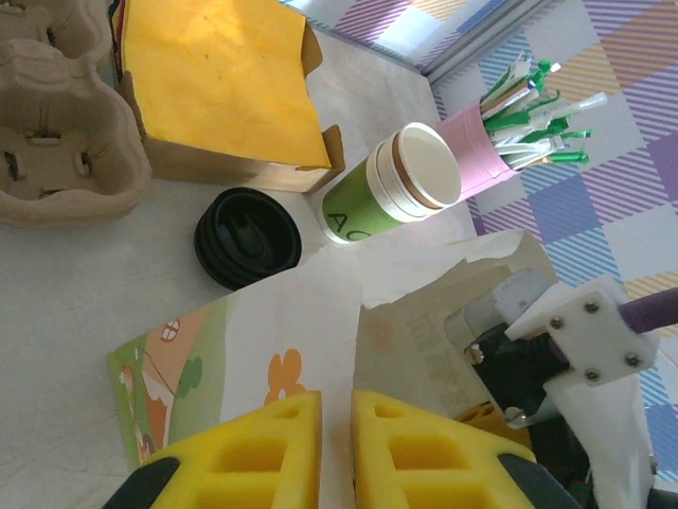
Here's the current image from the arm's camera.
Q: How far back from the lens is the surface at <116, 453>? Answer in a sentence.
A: The surface at <116, 453> lies at roughly 28.2 centimetres from the camera.
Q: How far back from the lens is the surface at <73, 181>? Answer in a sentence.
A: The surface at <73, 181> lies at roughly 30.1 centimetres from the camera.
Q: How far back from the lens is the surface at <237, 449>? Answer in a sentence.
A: The surface at <237, 449> lies at roughly 7.0 centimetres from the camera.
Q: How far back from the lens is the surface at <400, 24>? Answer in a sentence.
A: The surface at <400, 24> lies at roughly 67.6 centimetres from the camera.
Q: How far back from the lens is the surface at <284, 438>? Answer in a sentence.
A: The surface at <284, 438> lies at roughly 6.9 centimetres from the camera.
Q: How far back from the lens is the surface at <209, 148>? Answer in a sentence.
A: The surface at <209, 148> lies at roughly 34.3 centimetres from the camera.
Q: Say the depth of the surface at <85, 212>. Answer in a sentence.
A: The estimated depth of the surface at <85, 212> from the camera is 26.5 centimetres.
